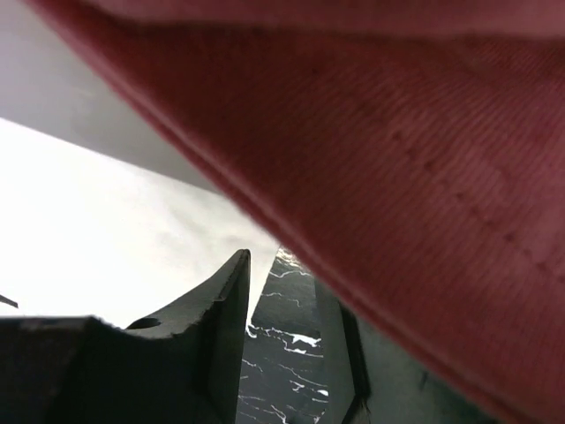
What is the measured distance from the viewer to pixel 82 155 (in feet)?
0.560

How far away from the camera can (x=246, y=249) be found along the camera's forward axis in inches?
7.23

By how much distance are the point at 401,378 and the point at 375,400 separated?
0.014 m

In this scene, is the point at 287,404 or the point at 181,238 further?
the point at 287,404

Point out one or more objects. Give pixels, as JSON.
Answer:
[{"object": "reddish-pink cloth", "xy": [424, 177]}]

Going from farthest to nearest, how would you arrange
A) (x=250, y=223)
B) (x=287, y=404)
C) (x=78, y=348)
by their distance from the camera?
(x=287, y=404)
(x=250, y=223)
(x=78, y=348)

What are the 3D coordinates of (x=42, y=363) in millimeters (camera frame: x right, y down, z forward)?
(-23, 14, 32)

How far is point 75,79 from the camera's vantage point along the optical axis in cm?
15.1

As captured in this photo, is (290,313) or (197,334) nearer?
(197,334)

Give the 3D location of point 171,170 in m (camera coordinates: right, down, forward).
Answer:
(-0.055, -0.022, 0.167)

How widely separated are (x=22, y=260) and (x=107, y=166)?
0.105 metres

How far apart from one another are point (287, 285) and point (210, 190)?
0.069m

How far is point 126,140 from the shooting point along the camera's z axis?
16.3cm

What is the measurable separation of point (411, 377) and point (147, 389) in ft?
0.125

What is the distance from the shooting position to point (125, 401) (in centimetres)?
4.4

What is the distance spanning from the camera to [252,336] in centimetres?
22.3

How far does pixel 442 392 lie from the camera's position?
0.041 m

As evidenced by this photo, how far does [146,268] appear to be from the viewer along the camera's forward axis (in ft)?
0.671
